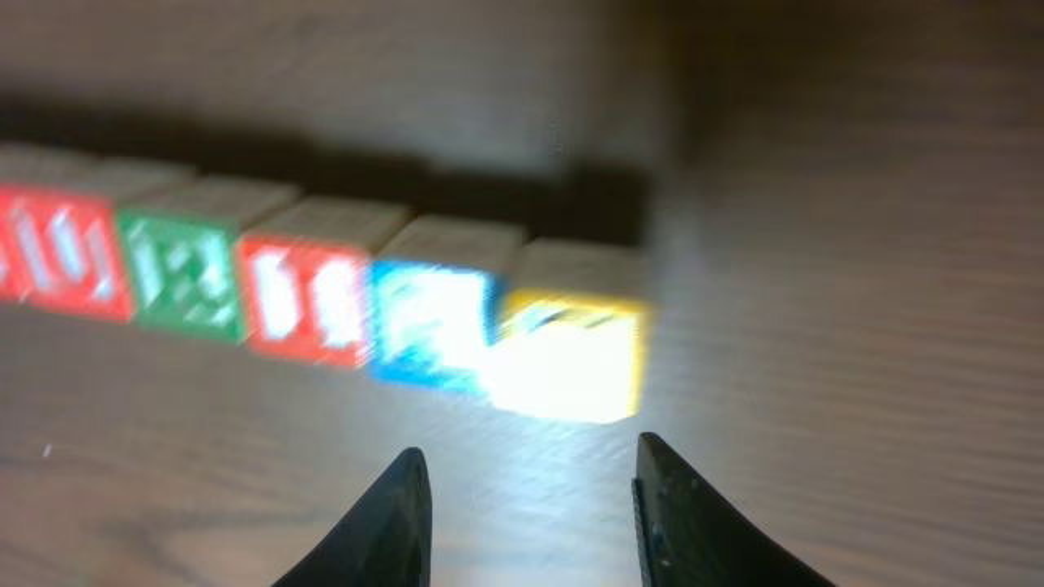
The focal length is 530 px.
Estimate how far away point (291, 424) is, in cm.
17.9
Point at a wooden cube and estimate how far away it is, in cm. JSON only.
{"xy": [441, 268], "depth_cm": 11.1}
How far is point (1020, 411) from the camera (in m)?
0.13
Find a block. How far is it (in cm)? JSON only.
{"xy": [305, 251], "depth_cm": 11.4}
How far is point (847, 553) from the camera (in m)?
0.16
